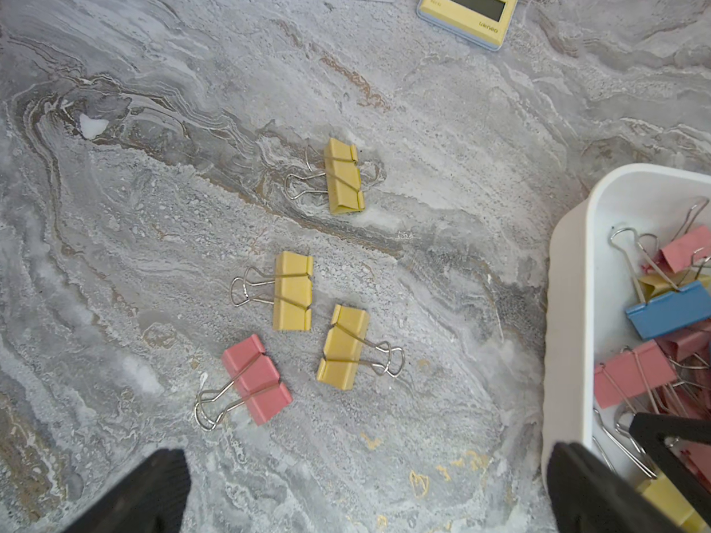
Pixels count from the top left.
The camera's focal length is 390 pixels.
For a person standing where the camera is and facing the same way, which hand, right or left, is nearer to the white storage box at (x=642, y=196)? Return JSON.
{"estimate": "right"}

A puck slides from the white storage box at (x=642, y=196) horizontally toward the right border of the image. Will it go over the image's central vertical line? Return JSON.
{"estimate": "no"}

